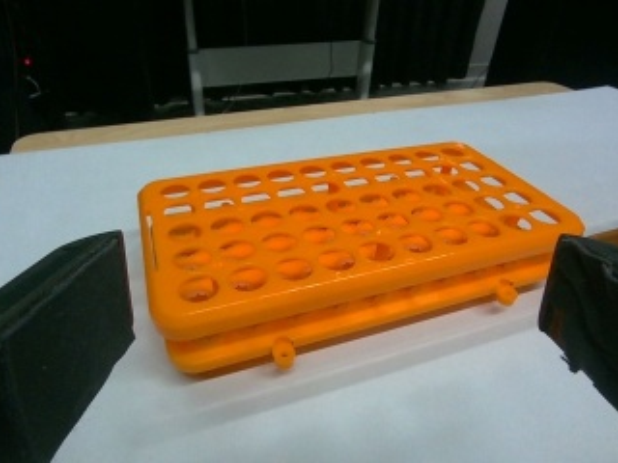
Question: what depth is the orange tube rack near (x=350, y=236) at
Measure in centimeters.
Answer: about 22.7 cm

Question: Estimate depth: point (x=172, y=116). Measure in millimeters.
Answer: about 2031 mm

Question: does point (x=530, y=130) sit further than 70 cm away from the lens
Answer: no

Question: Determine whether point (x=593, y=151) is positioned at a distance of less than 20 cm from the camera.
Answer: no

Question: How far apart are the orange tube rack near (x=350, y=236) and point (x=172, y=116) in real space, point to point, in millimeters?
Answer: about 2012 mm

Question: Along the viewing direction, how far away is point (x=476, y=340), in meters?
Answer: about 0.235 m

